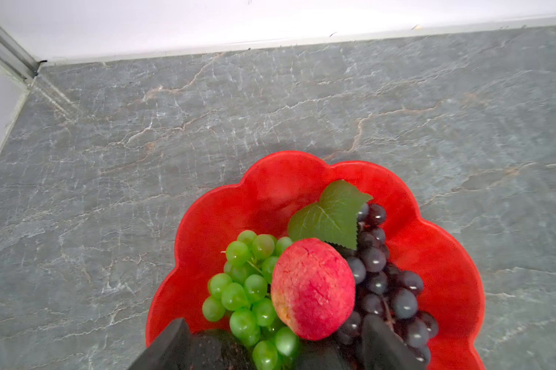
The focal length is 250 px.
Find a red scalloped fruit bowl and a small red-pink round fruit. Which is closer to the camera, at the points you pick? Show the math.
Red scalloped fruit bowl: pixel (286, 180), depth ≈ 25.2 cm
Small red-pink round fruit: pixel (314, 279), depth ≈ 14.7 cm
Comparison: 14.7 < 25.2
Closer to the camera: small red-pink round fruit
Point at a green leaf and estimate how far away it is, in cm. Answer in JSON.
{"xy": [326, 220], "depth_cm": 20.1}
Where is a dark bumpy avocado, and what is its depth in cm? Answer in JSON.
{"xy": [321, 364], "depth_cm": 15.8}
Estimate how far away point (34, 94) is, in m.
0.382
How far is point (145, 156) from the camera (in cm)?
32.1
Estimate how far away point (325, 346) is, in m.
0.165
